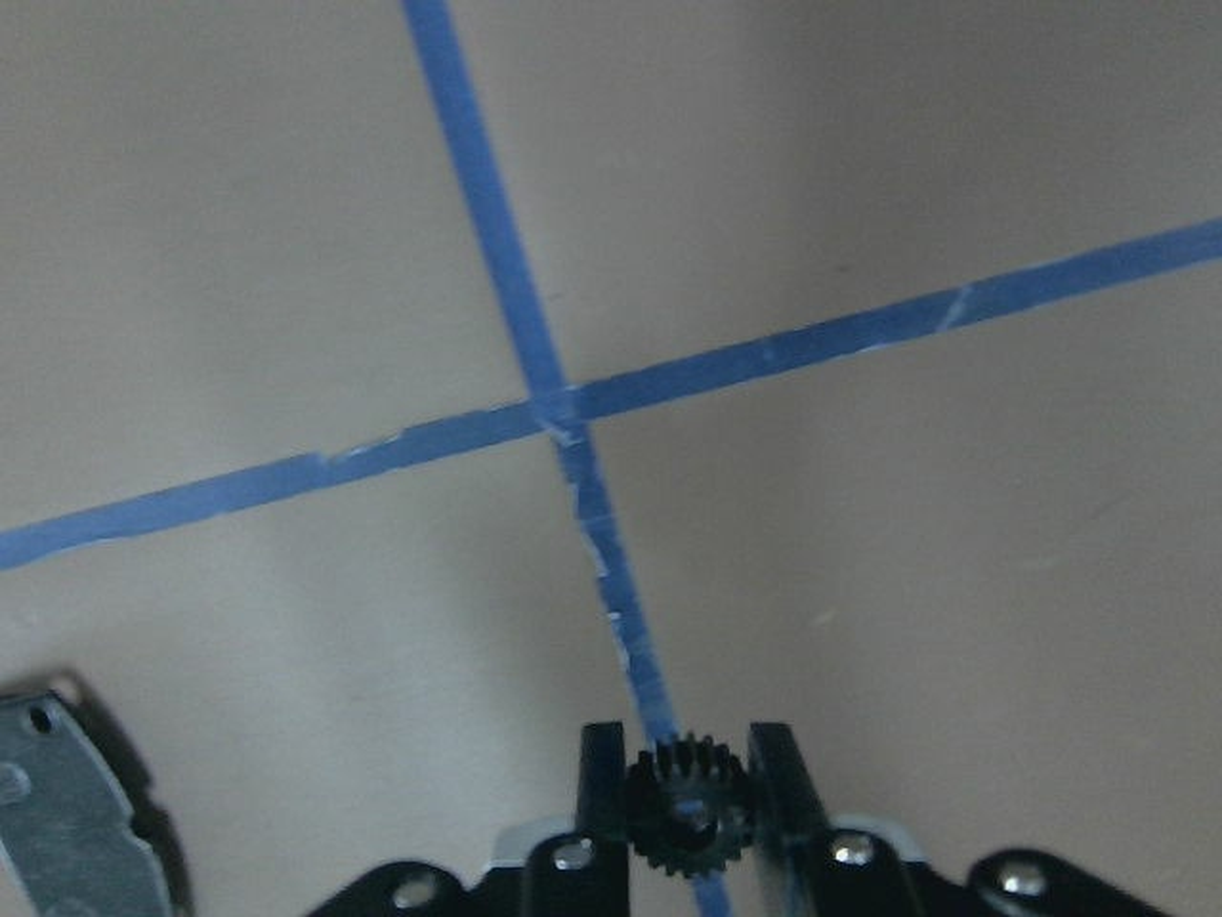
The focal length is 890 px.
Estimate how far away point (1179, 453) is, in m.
0.231
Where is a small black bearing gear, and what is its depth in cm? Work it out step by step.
Location: (690, 791)
Endpoints: (627, 805), (751, 805)
Span in pixels = 751 - 627 = 124 px
Actual span: about 1.9 cm
Distance from the camera = focal length * actual span / span in pixels = 890 * 1.9 / 124 = 13.6 cm
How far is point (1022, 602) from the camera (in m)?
0.240
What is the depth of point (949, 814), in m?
0.256
